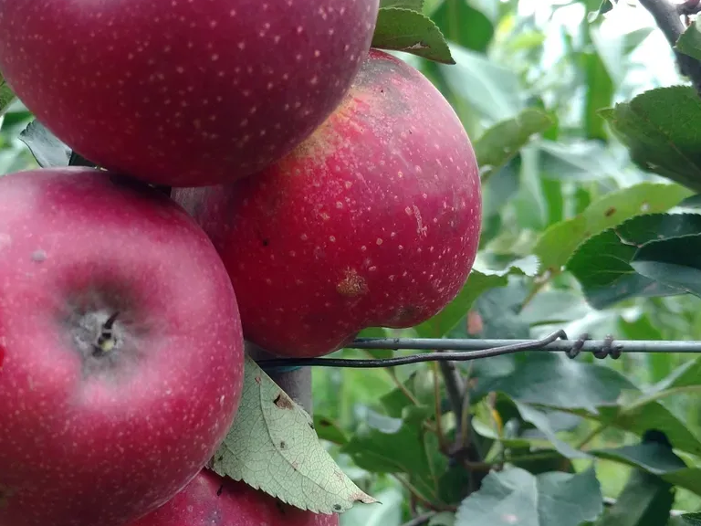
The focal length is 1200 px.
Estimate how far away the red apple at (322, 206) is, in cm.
25.1
